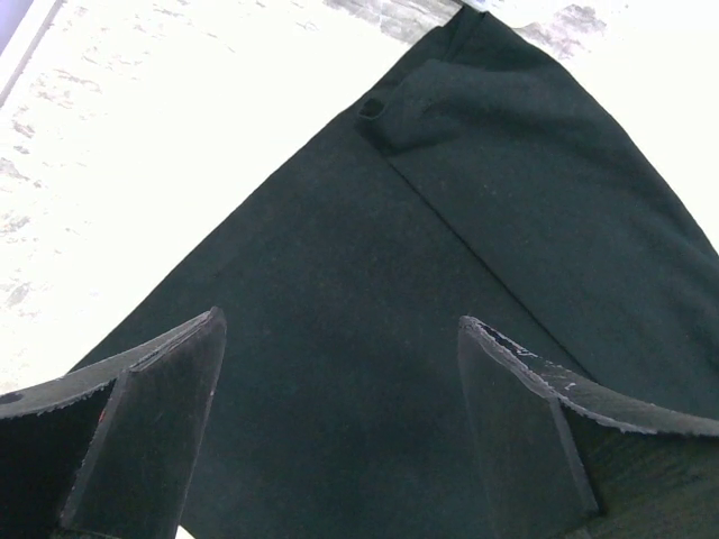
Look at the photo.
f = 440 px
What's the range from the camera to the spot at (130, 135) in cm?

about 27.4cm

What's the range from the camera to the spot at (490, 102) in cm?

about 28.9cm

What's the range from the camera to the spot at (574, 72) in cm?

about 31.5cm

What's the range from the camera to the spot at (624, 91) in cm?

about 32.0cm

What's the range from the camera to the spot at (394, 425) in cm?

about 28.9cm

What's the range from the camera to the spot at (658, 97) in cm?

about 32.3cm

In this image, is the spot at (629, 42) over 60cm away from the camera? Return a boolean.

false

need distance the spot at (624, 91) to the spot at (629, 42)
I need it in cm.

about 3.8cm

